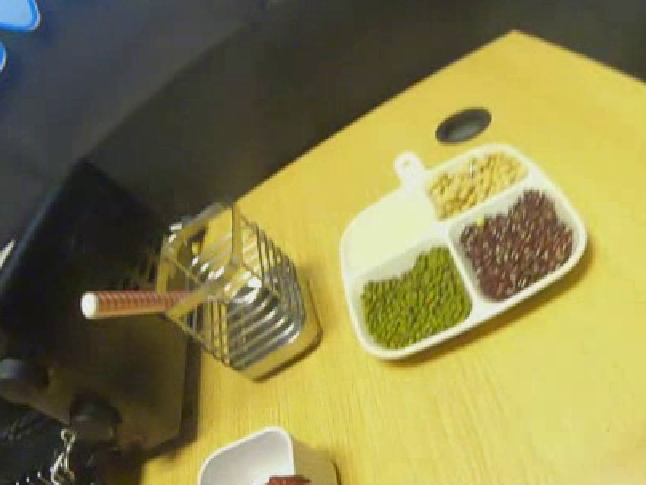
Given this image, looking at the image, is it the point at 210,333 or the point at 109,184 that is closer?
the point at 210,333

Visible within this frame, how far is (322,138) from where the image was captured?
1.933 feet

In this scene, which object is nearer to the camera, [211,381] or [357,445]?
[357,445]

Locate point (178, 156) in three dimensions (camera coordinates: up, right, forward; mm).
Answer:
(118, -168, 577)

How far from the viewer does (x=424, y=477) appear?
23.6cm

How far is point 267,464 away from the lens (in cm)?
26.8

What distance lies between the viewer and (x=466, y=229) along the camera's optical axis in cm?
33.6

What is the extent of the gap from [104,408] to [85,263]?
132 millimetres

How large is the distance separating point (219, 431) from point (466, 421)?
18.9 centimetres

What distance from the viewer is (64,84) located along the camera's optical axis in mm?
512

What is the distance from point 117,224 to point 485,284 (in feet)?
1.07

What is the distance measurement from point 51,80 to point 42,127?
0.07 metres

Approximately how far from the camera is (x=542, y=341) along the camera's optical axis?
0.837ft

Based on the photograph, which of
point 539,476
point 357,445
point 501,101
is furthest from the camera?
point 501,101

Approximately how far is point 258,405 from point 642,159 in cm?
33.6

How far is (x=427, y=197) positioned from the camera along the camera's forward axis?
382mm

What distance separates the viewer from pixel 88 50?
49.7 centimetres

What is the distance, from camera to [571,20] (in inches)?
19.96

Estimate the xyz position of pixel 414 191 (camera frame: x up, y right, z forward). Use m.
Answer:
(0.047, 0.072, 0.398)

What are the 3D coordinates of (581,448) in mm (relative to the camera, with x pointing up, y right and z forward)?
(-105, 123, 199)

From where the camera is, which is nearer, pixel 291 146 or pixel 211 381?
pixel 211 381

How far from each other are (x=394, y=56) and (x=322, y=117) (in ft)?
0.38

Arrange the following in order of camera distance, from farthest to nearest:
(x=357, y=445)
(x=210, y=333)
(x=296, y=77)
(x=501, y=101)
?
(x=296, y=77) → (x=501, y=101) → (x=210, y=333) → (x=357, y=445)
